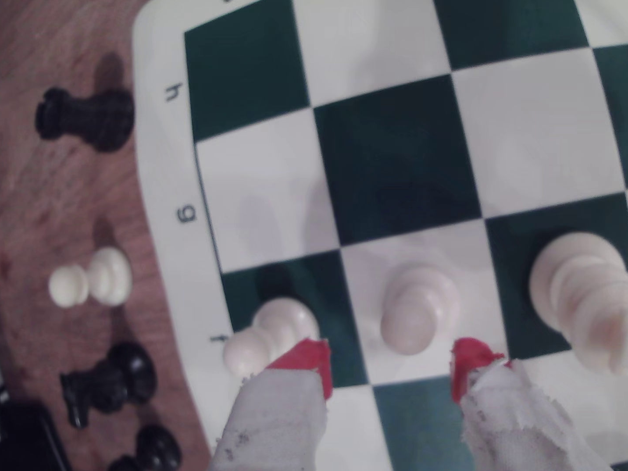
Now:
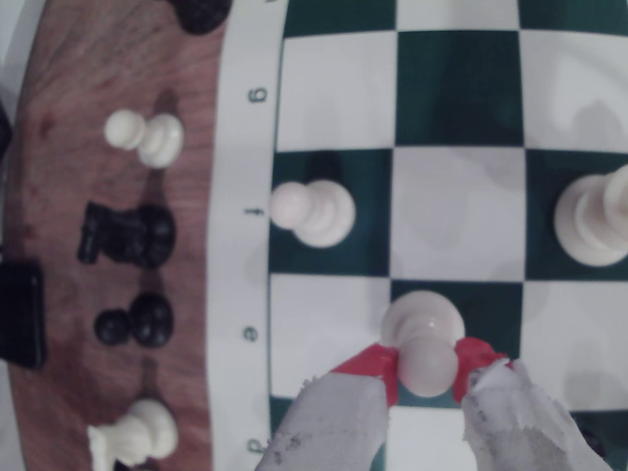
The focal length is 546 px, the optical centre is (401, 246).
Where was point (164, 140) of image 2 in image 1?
[112, 278]
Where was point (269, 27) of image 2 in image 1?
[177, 133]
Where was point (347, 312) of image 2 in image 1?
[337, 422]
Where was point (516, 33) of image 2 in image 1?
[449, 77]
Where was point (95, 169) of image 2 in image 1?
[61, 308]
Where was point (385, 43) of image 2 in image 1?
[303, 125]
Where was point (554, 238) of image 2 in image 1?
[534, 313]
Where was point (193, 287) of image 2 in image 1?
[185, 414]
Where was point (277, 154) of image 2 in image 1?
[224, 275]
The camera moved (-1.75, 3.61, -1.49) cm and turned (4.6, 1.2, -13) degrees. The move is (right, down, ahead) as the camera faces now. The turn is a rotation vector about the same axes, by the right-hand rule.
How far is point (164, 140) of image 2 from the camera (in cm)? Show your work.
In image 1: (112, 278)
Lens distortion: too large to triangulate
Depth by eye ≈ 16.0 cm
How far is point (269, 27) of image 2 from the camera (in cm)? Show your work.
In image 1: (177, 133)
Lens distortion: too large to triangulate
Depth by eye ≈ 16.2 cm
